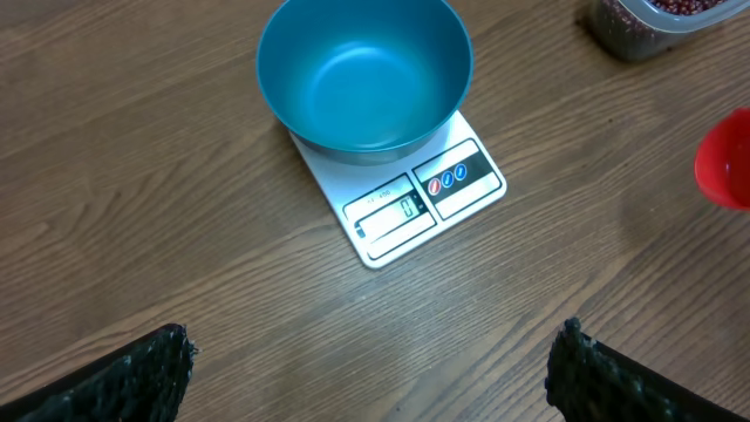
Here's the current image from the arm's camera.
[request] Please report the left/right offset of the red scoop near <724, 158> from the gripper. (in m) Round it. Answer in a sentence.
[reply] I need to move sideways to line up with the red scoop near <724, 158>, and the move is 0.23 m right.
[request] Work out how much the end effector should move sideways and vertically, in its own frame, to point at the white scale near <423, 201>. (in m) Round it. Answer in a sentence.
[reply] The sideways and vertical offset from the gripper's axis to the white scale near <423, 201> is 0.04 m right and 0.07 m down.
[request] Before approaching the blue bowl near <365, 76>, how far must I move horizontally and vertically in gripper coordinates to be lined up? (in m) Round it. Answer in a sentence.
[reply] The in-plane displacement from the gripper axis to the blue bowl near <365, 76> amounts to 0.01 m left and 0.03 m up.
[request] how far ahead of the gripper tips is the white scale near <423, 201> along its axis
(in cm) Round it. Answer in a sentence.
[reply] The gripper's remaining advance to be level with the white scale near <423, 201> is 24 cm.
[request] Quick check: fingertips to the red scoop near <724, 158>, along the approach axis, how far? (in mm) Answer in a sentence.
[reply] Along the gripper's pointing direction, the red scoop near <724, 158> lies ahead of the fingertips by 169 mm.
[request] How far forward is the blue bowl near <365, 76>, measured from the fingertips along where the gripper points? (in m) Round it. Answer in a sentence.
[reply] Ignoring sideways offset, the blue bowl near <365, 76> is ahead of the fingertips along the gripper's pointing direction by 0.31 m.
